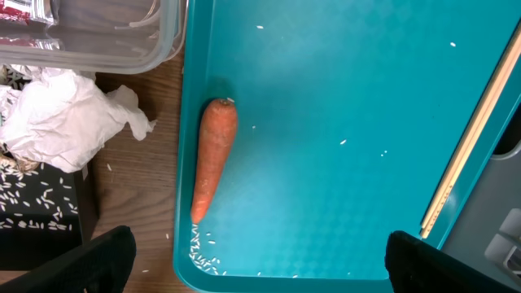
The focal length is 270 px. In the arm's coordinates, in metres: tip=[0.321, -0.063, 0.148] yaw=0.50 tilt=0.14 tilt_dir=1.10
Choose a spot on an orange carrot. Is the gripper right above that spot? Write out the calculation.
Orange carrot: at (217, 130)
Where the gripper would land: (240, 121)
Gap right in the picture ≈ -0.019 m
Gap up in the picture ≈ 0.001 m
Picture right, in the arm's axes = (cos(yaw), sin(yaw)) = (cos(0.50), sin(0.50)) = (0.878, 0.479)
Picture up, in the arm's axes = (-sin(yaw), cos(yaw)) = (-0.479, 0.878)
Move = gap right × picture right + gap up × picture up = -0.019 × (0.878, 0.479) + 0.001 × (-0.479, 0.878) = (-0.017, -0.008) m
Target = tip + move = (0.321, -0.063) + (-0.017, -0.008) = (0.304, -0.071) m
Distance to move = √((-0.017)² + (-0.008)²) = 0.019 m
Lined up (within 0.02 m)? 0.019 < 0.02, so yes
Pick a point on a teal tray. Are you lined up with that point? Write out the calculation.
Teal tray: at (353, 77)
Where the gripper would land: (240, 121)
Gap right in the picture ≈ 0.099 m
Gap up in the picture ≈ 0.039 m
Picture right, in the arm's axes = (cos(yaw), sin(yaw)) = (cos(0.50), sin(0.50)) = (0.878, 0.479)
Picture up, in the arm's axes = (-sin(yaw), cos(yaw)) = (-0.479, 0.878)
Move = gap right × picture right + gap up × picture up = 0.099 × (0.878, 0.479) + 0.039 × (-0.479, 0.878) = (0.068, 0.082) m
Target = tip + move = (0.321, -0.063) + (0.068, 0.082) = (0.389, 0.019) m
Distance to move = √(0.068² + 0.082²) = 0.107 m
Lined up (within 0.02 m)? 0.107 ≥ 0.02, so no
